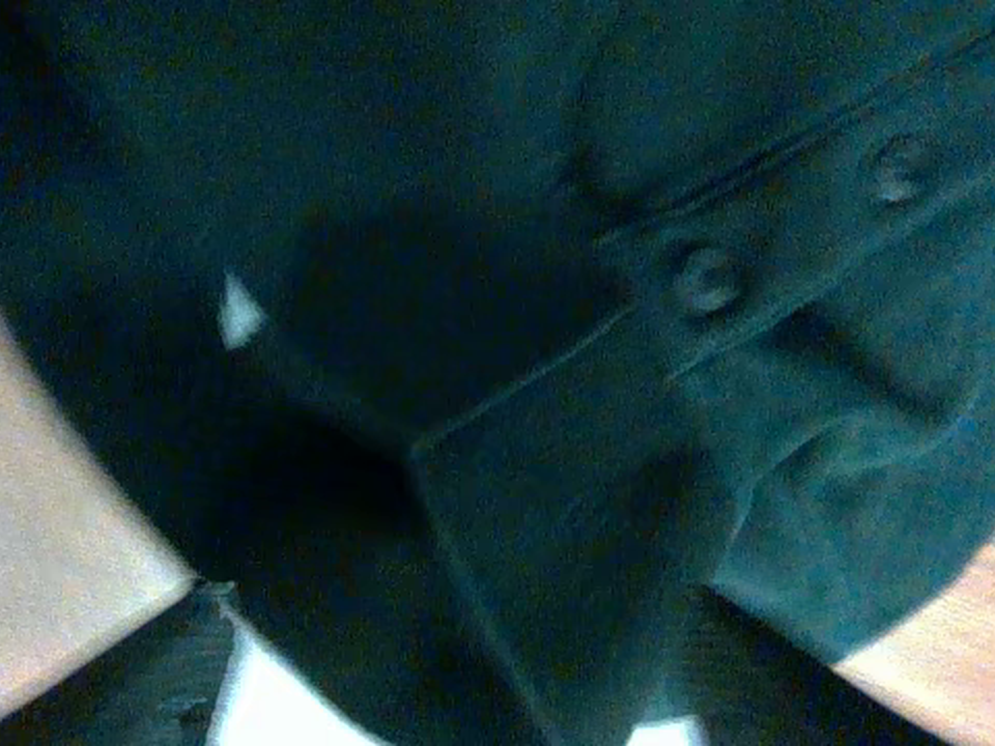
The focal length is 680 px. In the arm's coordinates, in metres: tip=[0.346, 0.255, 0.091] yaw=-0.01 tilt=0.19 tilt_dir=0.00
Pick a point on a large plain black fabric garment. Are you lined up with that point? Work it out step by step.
Large plain black fabric garment: at (587, 448)
Going straight down, the gripper lands at: (427, 515)
Gap right in the image ≈ 0.030 m
Gap up in the image ≈ 0.008 m
Image right, in the arm's axes = (cos(yaw), sin(yaw)) = (cos(-0.01), sin(-0.01)) = (1.000, -0.010)
Image up, in the arm's axes = (-sin(yaw), cos(yaw)) = (0.010, 1.000)
Move = gap right × image right + gap up × image up = 0.030 × (1.000, -0.010) + 0.008 × (0.010, 1.000) = (0.030, 0.008) m
Goal = tip + move = (0.346, 0.255) + (0.030, 0.008) = (0.376, 0.263) m
Distance to move = √(0.030² + 0.008²) = 0.031 m
Lined up (within 0.02 m)? 0.031 ≥ 0.02, so no
